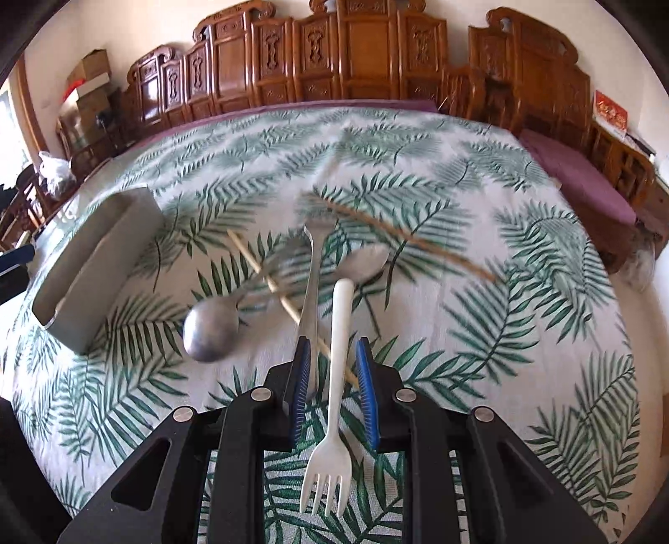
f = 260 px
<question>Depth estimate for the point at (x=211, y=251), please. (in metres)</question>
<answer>0.227 m.</answer>
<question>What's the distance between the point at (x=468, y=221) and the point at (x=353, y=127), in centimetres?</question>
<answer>About 29.7 cm apart.</answer>
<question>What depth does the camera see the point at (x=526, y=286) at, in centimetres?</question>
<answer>I'd estimate 17.3 cm.</answer>
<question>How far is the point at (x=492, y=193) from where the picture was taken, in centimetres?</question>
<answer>Roughly 25.4 cm.</answer>
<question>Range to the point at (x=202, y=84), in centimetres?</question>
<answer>99.2 cm, roughly.</answer>
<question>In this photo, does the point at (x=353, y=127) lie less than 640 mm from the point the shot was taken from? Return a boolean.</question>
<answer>true</answer>
